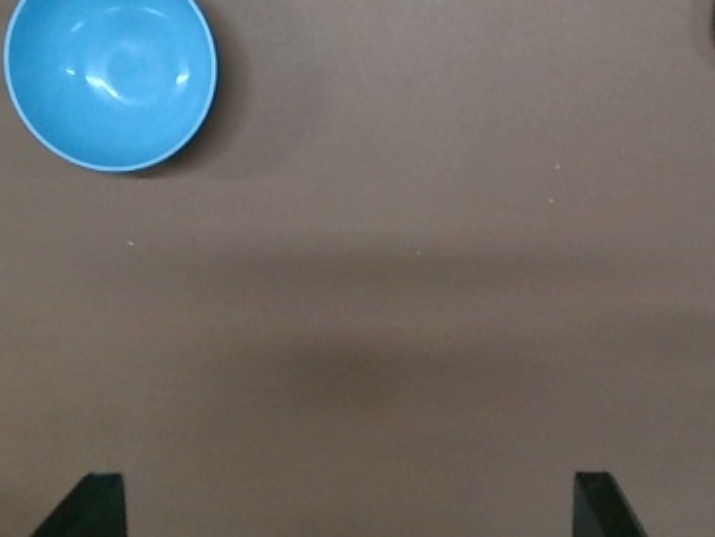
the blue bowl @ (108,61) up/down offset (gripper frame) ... 12.7 centimetres up
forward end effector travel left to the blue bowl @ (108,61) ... 37.0 centimetres
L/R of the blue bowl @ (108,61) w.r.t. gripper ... Left
